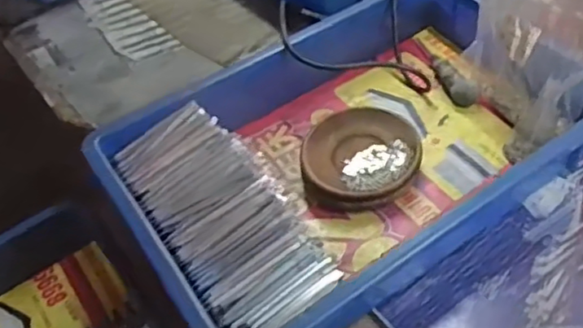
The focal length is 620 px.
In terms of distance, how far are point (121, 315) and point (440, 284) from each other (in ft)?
1.146

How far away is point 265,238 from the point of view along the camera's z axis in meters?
0.520

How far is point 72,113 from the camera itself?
742mm

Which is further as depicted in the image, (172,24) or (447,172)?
(172,24)

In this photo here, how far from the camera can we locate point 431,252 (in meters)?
0.536

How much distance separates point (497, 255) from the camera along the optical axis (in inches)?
20.94

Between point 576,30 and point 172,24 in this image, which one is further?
point 172,24

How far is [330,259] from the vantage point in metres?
0.524

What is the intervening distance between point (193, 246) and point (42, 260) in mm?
336

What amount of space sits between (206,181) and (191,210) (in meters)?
0.028

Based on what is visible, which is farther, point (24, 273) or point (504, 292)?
point (24, 273)

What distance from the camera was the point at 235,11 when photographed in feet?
2.657

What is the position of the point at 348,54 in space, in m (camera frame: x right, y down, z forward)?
(0.065, -0.122, 0.690)

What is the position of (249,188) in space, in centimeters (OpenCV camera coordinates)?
(-3.4, 2.1, 53.6)

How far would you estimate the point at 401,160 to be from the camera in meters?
0.585

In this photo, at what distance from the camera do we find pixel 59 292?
75.5 cm

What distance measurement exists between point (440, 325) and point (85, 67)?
0.524 meters

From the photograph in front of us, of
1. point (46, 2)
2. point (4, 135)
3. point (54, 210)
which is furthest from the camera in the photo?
point (4, 135)

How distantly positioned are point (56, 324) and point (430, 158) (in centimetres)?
46.0

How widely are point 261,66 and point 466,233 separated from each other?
26.3cm

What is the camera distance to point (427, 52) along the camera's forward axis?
2.265ft

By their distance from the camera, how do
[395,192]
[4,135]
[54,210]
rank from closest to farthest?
[395,192], [54,210], [4,135]

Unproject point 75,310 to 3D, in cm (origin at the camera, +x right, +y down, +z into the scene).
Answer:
(-24.2, 16.6, 74.2)
